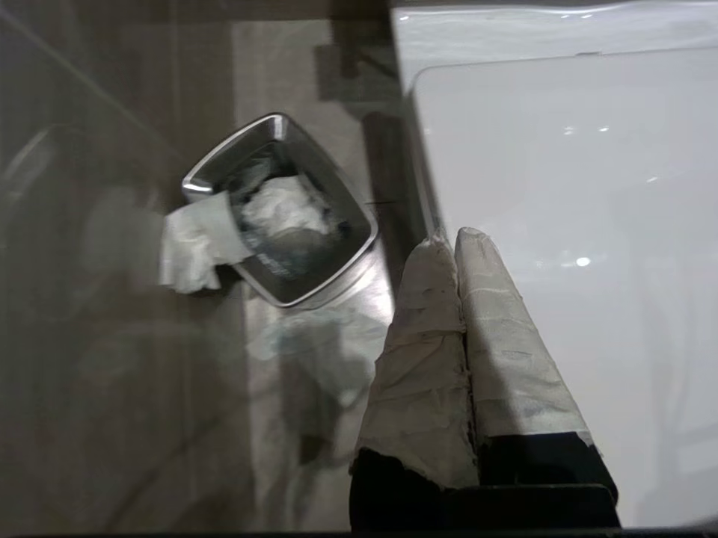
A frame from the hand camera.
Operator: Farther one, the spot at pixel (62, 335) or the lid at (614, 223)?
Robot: The lid at (614, 223).
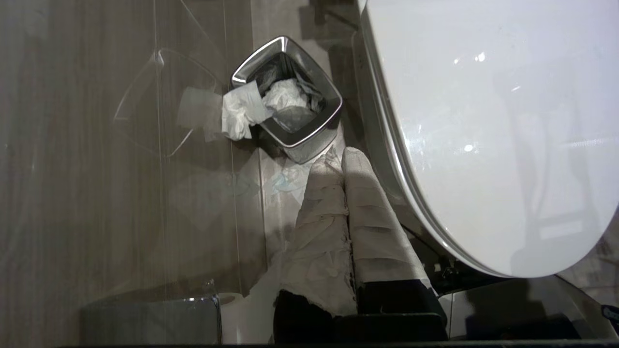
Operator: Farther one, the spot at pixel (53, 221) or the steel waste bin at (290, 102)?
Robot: The steel waste bin at (290, 102).
